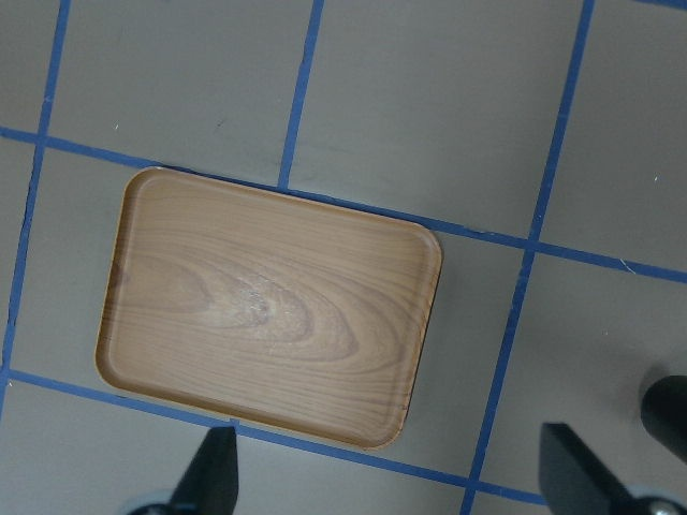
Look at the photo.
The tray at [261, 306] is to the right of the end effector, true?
no

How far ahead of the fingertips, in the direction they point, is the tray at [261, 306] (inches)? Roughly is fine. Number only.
13

